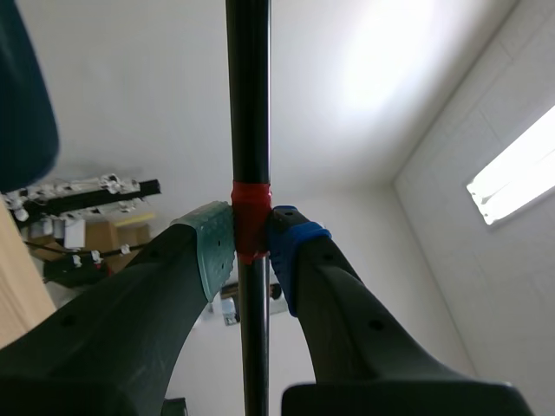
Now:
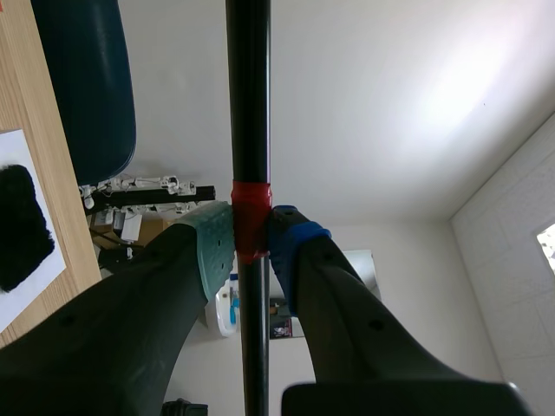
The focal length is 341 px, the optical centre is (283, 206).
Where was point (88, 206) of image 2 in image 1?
[22, 218]
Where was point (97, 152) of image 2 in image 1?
[16, 156]
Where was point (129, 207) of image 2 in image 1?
[69, 213]
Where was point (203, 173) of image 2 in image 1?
[144, 168]
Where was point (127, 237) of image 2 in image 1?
[71, 244]
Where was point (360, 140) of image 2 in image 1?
[298, 116]
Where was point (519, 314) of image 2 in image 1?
[460, 258]
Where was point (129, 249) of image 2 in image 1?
[76, 256]
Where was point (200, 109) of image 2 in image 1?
[129, 101]
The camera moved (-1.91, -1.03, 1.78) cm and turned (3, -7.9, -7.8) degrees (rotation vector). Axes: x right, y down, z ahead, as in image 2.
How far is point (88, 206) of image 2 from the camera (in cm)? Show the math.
Same point in image 1: (22, 218)
Lens distortion: small
With the camera's turn undone = (22, 218) rotated by (-3, 7.9, 7.8) degrees = (89, 205)
Disparity in x = 89 − 88 = 1 px, too small to triangulate
Depth ≈ 184.6 cm
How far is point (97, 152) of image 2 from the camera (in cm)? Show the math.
Same point in image 1: (16, 156)
Lens distortion: small
With the camera's turn undone = (16, 156) rotated by (-3, 7.9, 7.8) degrees = (93, 148)
Disparity in x = 93 − 97 = -4 px, too small to triangulate
Depth ≈ 57.5 cm
